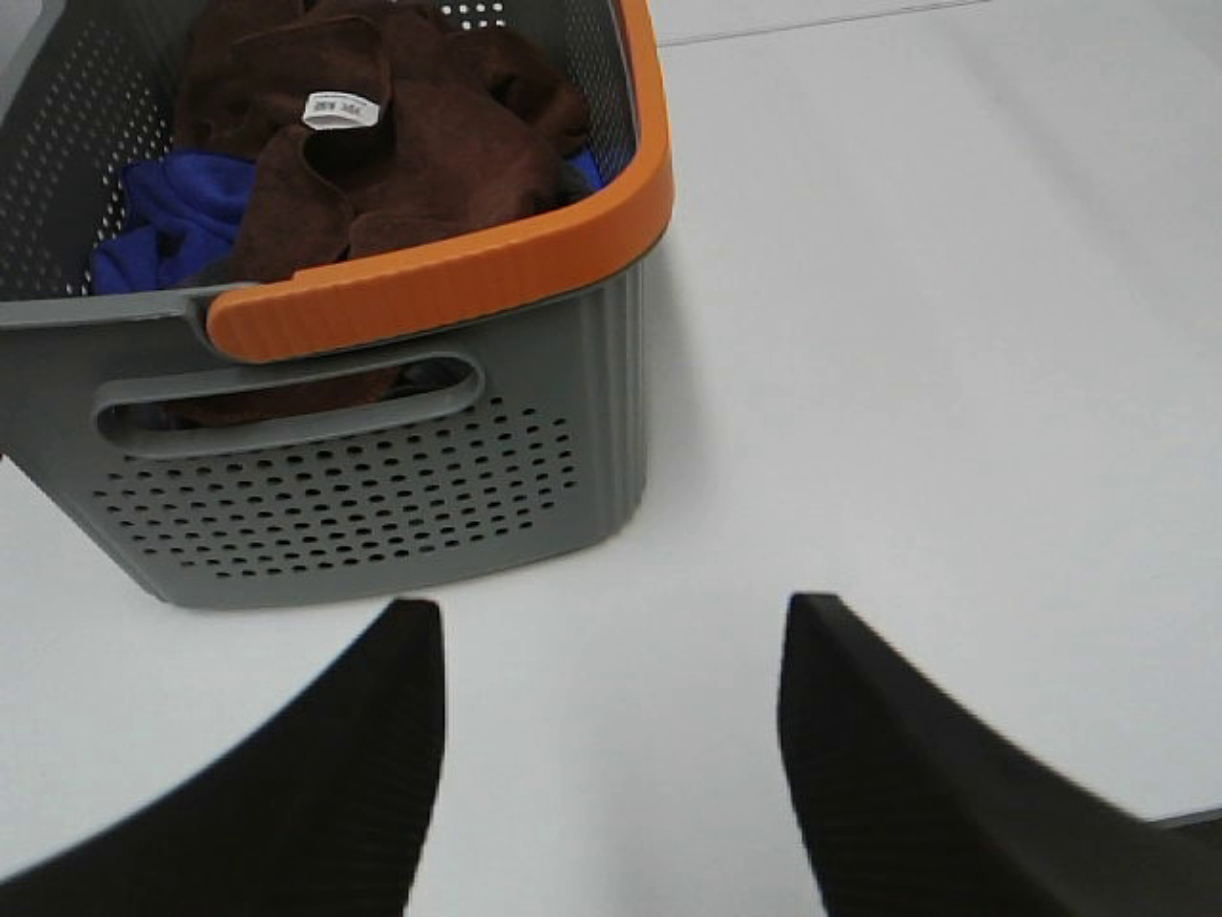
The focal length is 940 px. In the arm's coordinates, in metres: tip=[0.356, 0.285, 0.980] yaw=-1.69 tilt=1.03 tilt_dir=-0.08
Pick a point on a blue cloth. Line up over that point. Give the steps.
Blue cloth: at (172, 213)
Going straight down, the gripper lands: below the image
Error right in the image ≈ -0.215 m
Error up in the image ≈ 0.311 m
Image right, in the arm's axes = (cos(yaw), sin(yaw)) = (cos(-1.69), sin(-1.69)) = (-0.119, -0.993)
Image up, in the arm's axes = (-sin(yaw), cos(yaw)) = (0.993, -0.119)
Move = error right × image right + error up × image up = -0.215 × (-0.119, -0.993) + 0.311 × (0.993, -0.119) = (0.334, 0.176) m
New position = tip + move = (0.356, 0.285) + (0.334, 0.176) = (0.690, 0.461) m
Length of the move = √(0.334² + 0.176²) = 0.378 m
Already lined up (within 0.02 m)? 0.378 ≥ 0.02, so no
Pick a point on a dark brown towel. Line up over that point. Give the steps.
Dark brown towel: at (382, 142)
Going straight down, the gripper lands: below the image
Error right in the image ≈ -0.116 m
Error up in the image ≈ 0.343 m
Image right, in the arm's axes = (cos(yaw), sin(yaw)) = (cos(-1.69), sin(-1.69)) = (-0.119, -0.993)
Image up, in the arm's axes = (-sin(yaw), cos(yaw)) = (0.993, -0.119)
Move = error right × image right + error up × image up = -0.116 × (-0.119, -0.993) + 0.343 × (0.993, -0.119) = (0.354, 0.074) m
New position = tip + move = (0.356, 0.285) + (0.354, 0.074) = (0.710, 0.359) m
Length of the move = √(0.354² + 0.074²) = 0.362 m
Already lined up (within 0.02 m)? 0.362 ≥ 0.02, so no
